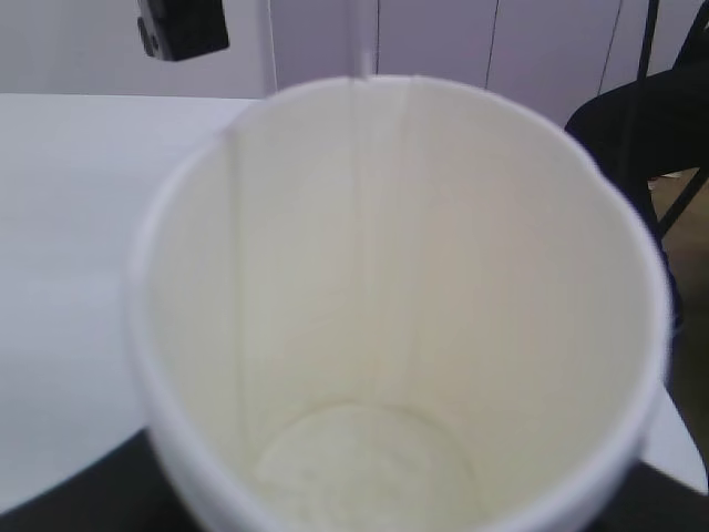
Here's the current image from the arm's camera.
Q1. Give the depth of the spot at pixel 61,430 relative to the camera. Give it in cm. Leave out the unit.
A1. 21.5

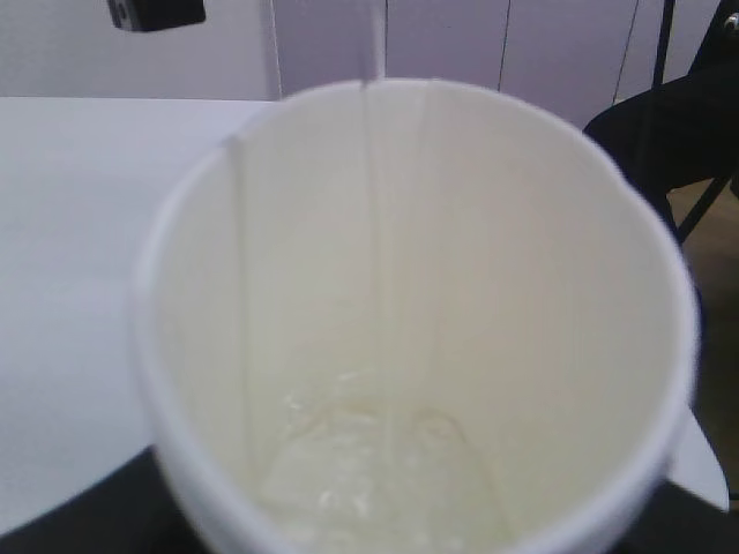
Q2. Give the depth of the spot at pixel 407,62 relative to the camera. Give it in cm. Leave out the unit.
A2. 175.2

